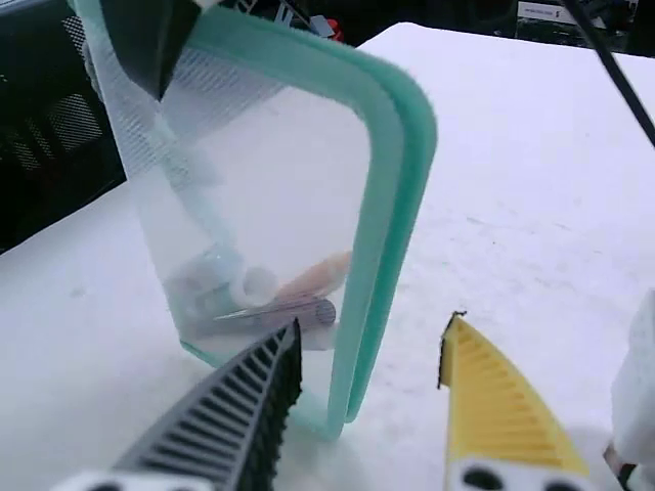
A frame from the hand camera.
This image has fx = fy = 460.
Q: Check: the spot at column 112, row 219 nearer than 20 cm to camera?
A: no
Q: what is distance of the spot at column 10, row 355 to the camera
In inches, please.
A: 14.3
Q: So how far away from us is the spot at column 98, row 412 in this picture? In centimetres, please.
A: 31.1
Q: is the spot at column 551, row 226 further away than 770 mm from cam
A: no
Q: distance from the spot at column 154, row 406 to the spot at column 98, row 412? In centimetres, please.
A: 4.0
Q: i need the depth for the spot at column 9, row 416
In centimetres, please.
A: 32.2
